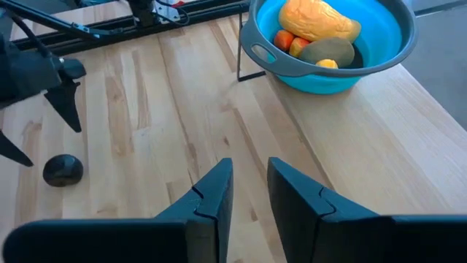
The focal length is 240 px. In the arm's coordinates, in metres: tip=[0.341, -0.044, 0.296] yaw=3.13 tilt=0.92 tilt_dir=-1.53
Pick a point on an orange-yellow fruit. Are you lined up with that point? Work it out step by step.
Orange-yellow fruit: at (284, 37)
Where the gripper would land if lowered vertically: (252, 247)
Error right in the image ~ 0.057 m
Error up in the image ~ 0.260 m
Image right, in the arm's axes = (cos(yaw), sin(yaw)) = (cos(3.13), sin(3.13)) = (-1.000, 0.012)
Image up, in the arm's axes = (-sin(yaw), cos(yaw)) = (-0.012, -1.000)
Move = error right * image right + error up * image up = 0.057 * (-1.000, 0.012) + 0.260 * (-0.012, -1.000) = (-0.060, -0.259) m
Target = tip + move = (0.341, -0.044) + (-0.060, -0.259) = (0.281, -0.303) m
Distance to move = sqrt((-0.060)**2 + (-0.259)**2) = 0.266 m
Lined up (within 0.02 m)? 0.266 >= 0.02, so no
